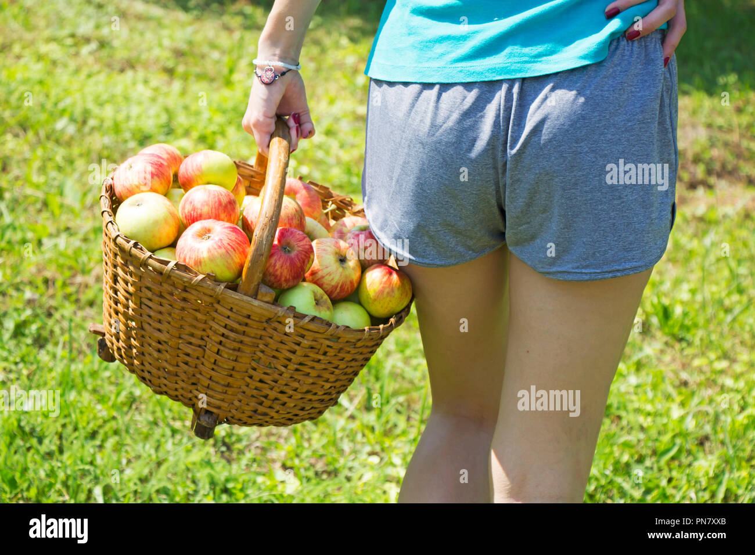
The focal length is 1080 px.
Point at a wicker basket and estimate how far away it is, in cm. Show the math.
Pixel: (228, 324)
Endpoints: (103, 267), (357, 374)
Size in pixels = √((357 − 103)² + (374 − 267)²) = 276 px
Actual size ≈ 32.0 cm
Distance from the camera = focal length × actual size / size in pixels = 1080 × 32.0 / 276 = 125.2 cm
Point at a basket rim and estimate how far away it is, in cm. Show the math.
Pixel: (222, 287)
Endpoints: (102, 219), (394, 328)
Size in pixels = √((394 − 102)² + (328 − 219)²) = 312 px
Actual size ≈ 34.9 cm
Distance from the camera = focal length × actual size / size in pixels = 1080 × 34.9 / 312 = 120.8 cm
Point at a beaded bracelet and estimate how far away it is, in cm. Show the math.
Pixel: (271, 70)
Endpoints: (254, 72), (301, 67)
Size in pixels = √((301 − 254)² + (72 − 67)²) = 47 px
Actual size ≈ 5.5 cm
Distance from the camera = focal length × actual size / size in pixels = 1080 × 5.5 / 47 = 126.4 cm
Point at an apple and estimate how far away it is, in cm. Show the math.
Pixel: (214, 249)
Endpoints: (178, 239), (245, 258)
Size in pixels = √((245 − 178)² + (258 − 239)²) = 70 px
Actual size ≈ 8.0 cm
Distance from the camera = focal length × actual size / size in pixels = 1080 × 8.0 / 70 = 123.4 cm
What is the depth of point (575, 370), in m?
1.16
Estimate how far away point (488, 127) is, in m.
1.10
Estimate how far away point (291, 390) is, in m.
1.28
